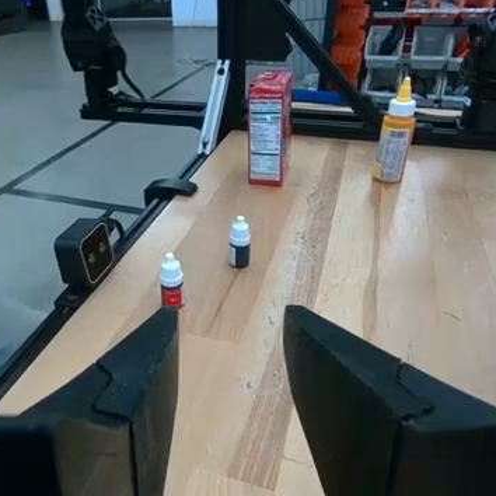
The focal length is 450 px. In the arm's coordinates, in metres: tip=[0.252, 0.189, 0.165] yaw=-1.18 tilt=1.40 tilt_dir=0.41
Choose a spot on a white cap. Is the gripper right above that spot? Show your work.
White cap: pixel (173, 273)
Going straight down, the gripper lands: below the image
Error right in the image ~ -0.033 m
Error up in the image ~ 0.212 m
Image right, in the arm's axes = (cos(yaw), sin(yaw)) = (cos(-1.18), sin(-1.18)) = (0.381, -0.925)
Image up, in the arm's axes = (-sin(yaw), cos(yaw)) = (0.925, 0.381)
Move = error right * image right + error up * image up = -0.033 * (0.381, -0.925) + 0.212 * (0.925, 0.381) = (0.184, 0.111) m
Goal = tip + move = (0.252, 0.189) + (0.184, 0.111) = (0.436, 0.300) m
Distance to move = sqrt(0.184**2 + 0.111**2) = 0.215 m
Lined up (within 0.02 m)? 0.215 >= 0.02, so no
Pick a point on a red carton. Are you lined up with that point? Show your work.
Red carton: pixel (272, 84)
Going straight down, the gripper lands: below the image
Error right in the image ~ 0.082 m
Error up in the image ~ 0.440 m
Image right, in the arm's axes = (cos(yaw), sin(yaw)) = (cos(-1.18), sin(-1.18)) = (0.381, -0.925)
Image up, in the arm's axes = (-sin(yaw), cos(yaw)) = (0.925, 0.381)
Move = error right * image right + error up * image up = 0.082 * (0.381, -0.925) + 0.440 * (0.925, 0.381) = (0.438, 0.092) m
Goal = tip + move = (0.252, 0.189) + (0.438, 0.092) = (0.690, 0.281) m
Distance to move = sqrt(0.438**2 + 0.092**2) = 0.448 m
Lined up (within 0.02 m)? 0.448 >= 0.02, so no
